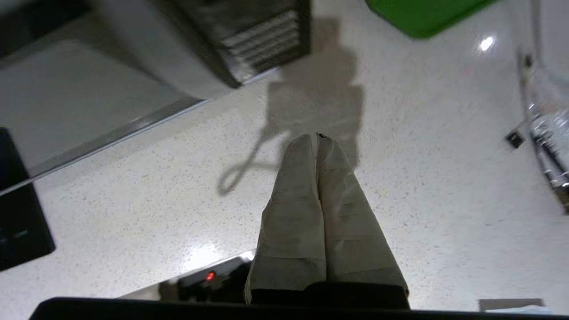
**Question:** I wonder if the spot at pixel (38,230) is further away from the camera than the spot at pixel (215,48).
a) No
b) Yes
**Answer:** b

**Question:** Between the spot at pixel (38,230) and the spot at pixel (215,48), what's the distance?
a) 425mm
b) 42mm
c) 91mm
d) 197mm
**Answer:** a

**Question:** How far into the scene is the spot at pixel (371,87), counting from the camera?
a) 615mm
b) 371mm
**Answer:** b

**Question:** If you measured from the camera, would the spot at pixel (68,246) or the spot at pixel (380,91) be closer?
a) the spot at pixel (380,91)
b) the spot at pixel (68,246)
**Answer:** a

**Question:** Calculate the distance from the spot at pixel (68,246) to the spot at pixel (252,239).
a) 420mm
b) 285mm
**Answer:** b

